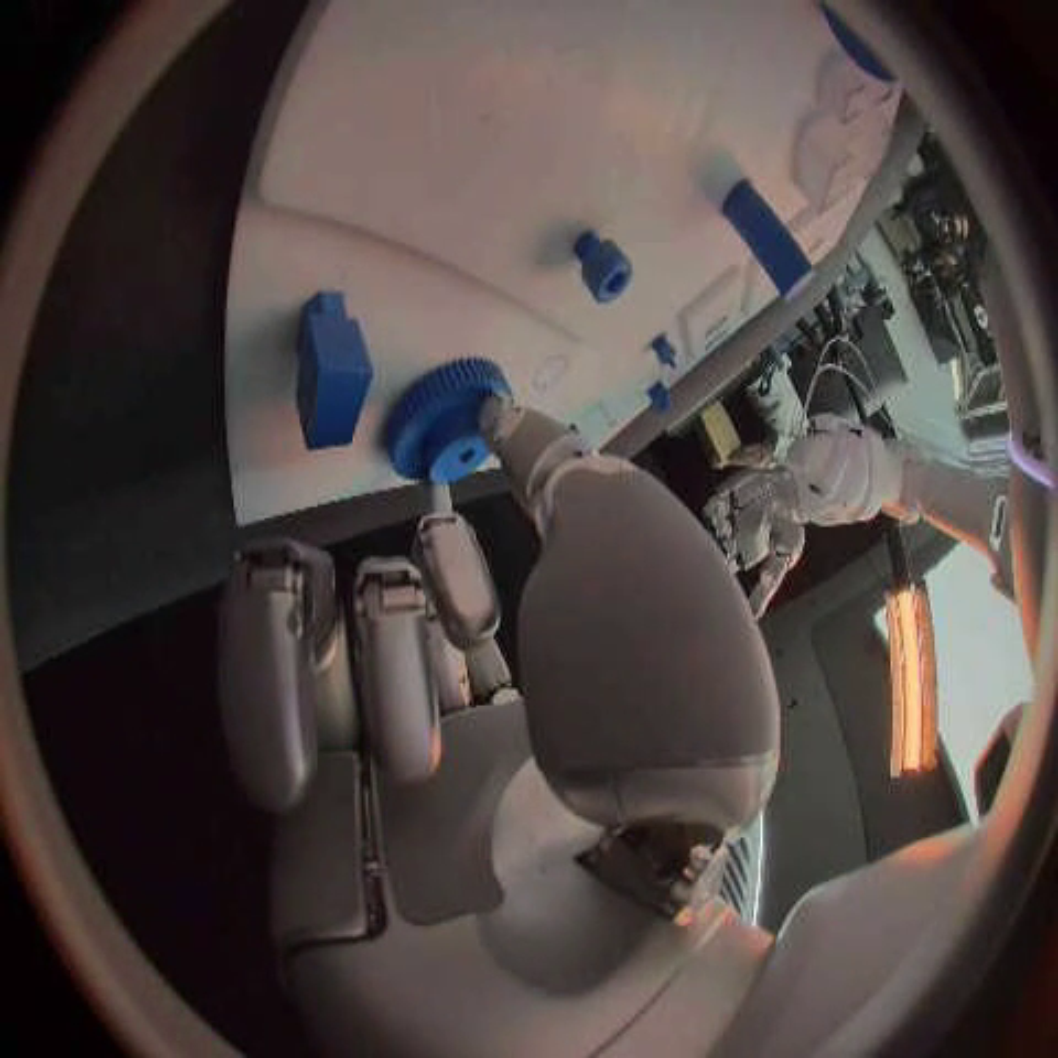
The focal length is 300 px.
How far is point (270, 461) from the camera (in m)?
0.084
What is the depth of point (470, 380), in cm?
10.4
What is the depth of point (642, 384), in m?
0.258
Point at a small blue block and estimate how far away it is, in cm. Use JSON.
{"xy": [333, 369], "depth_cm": 4.8}
